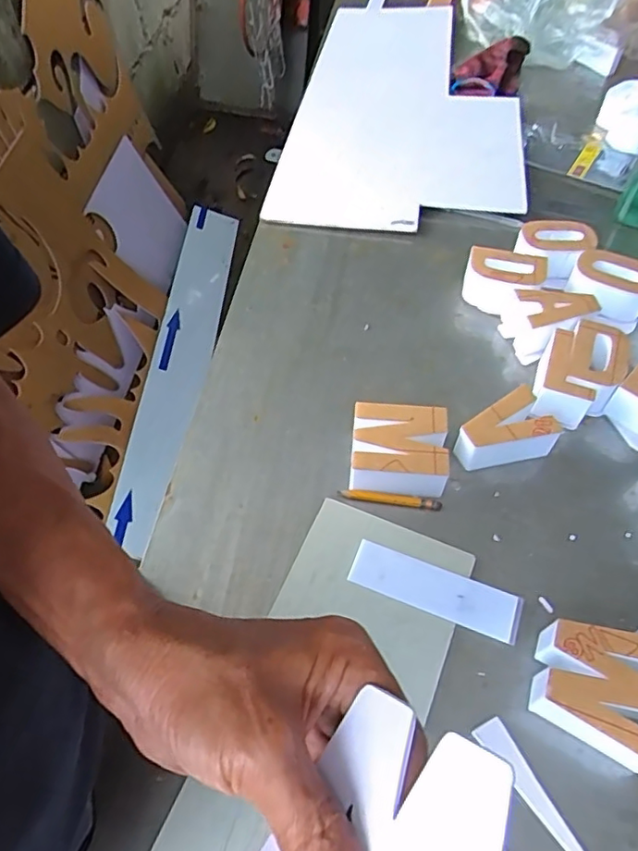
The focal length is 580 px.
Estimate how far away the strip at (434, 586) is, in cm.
46.9
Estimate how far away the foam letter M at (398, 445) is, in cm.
52.3
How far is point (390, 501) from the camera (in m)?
0.513
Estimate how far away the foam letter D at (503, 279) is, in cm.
65.6
